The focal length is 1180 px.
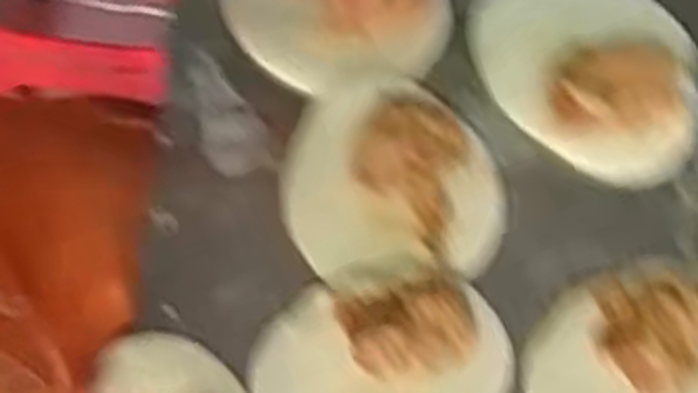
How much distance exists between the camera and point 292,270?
493mm

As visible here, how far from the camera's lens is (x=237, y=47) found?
52.6 centimetres

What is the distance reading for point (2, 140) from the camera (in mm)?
529

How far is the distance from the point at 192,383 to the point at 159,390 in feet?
0.04

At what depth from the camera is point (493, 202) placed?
1.627 feet

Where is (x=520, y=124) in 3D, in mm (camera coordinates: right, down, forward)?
(73, -31, 500)

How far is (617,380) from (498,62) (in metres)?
0.14

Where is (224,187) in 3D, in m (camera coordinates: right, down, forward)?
(-0.053, -0.004, 0.515)

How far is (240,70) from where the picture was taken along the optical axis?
1.722 feet

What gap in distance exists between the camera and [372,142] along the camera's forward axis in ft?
1.60

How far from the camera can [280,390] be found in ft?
1.58

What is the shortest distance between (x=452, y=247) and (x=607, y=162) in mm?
77

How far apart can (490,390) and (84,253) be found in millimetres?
179

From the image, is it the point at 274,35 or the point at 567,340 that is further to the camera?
the point at 274,35

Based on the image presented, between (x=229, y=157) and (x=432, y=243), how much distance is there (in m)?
0.10

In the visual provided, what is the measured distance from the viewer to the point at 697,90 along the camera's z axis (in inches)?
20.12

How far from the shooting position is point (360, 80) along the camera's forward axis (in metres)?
0.51

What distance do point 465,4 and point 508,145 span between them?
0.07 meters

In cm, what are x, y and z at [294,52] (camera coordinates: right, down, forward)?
(-2.4, -6.3, 52.2)
